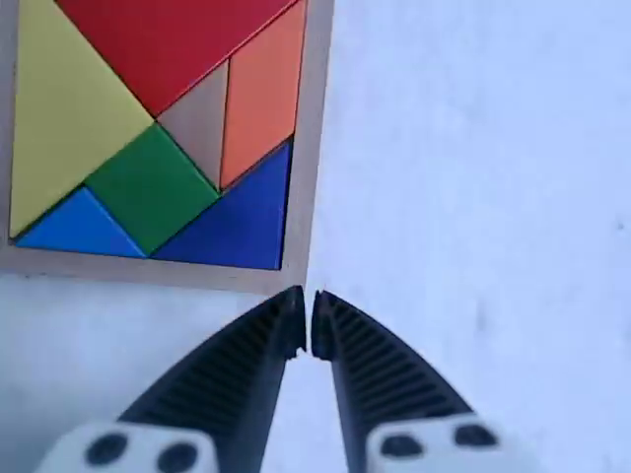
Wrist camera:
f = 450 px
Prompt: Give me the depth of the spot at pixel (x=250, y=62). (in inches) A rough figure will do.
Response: 7 inches

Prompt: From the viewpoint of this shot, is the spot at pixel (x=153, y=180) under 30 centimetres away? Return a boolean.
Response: true

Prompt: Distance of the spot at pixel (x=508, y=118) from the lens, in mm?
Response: 187 millimetres

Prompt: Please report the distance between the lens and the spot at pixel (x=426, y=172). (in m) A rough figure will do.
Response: 0.19 metres

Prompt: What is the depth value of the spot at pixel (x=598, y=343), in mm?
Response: 203 millimetres

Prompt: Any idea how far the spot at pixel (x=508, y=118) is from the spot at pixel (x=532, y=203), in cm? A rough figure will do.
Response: 4 centimetres

